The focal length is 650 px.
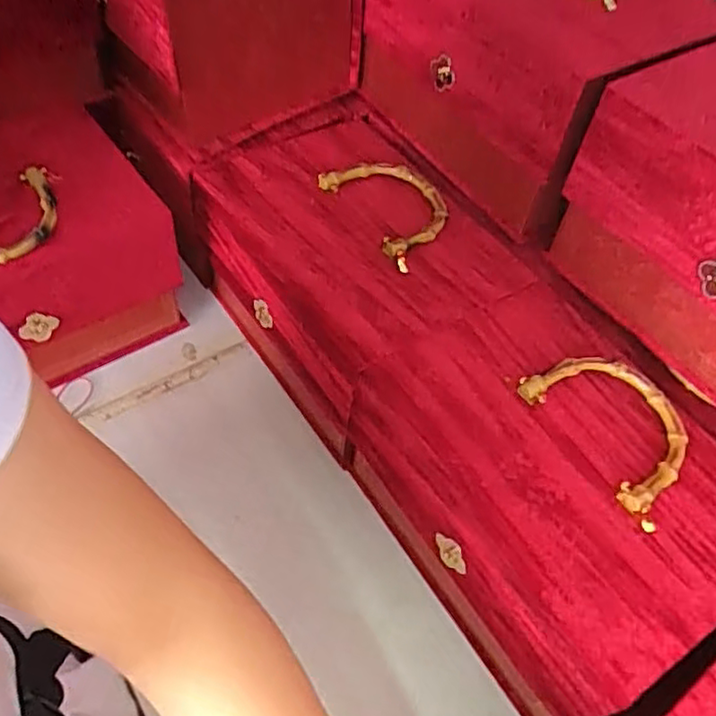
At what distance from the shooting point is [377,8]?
25.36 inches

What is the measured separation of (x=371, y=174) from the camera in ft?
2.233

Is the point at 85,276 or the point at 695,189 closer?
the point at 695,189

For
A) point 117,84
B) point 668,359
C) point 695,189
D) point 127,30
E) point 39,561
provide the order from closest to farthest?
point 39,561, point 695,189, point 668,359, point 127,30, point 117,84

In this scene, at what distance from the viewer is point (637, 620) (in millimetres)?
435

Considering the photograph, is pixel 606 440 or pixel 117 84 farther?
pixel 117 84

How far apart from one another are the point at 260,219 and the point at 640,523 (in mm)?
425

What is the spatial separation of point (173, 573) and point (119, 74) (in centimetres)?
60.3

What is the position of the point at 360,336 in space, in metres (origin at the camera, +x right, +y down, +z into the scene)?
(0.002, -0.019, 0.559)

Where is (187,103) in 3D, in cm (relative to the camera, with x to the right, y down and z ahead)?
(-17.0, -25.4, 65.1)

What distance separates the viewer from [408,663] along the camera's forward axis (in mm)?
555

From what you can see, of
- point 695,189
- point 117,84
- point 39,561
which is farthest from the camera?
point 117,84

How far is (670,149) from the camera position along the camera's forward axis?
0.482 meters

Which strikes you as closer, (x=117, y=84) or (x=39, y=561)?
(x=39, y=561)

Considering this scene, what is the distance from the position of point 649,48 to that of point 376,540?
1.619 feet

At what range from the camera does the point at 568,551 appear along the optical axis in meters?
0.463

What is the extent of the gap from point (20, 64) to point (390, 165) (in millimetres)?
380

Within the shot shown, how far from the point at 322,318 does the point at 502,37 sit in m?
0.263

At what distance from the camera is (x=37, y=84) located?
0.665 m

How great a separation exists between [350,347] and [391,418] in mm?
72

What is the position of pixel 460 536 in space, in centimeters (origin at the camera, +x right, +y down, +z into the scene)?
(8.0, 13.8, 50.4)

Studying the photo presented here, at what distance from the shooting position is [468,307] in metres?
0.585

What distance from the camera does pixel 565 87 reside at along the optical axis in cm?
51.8
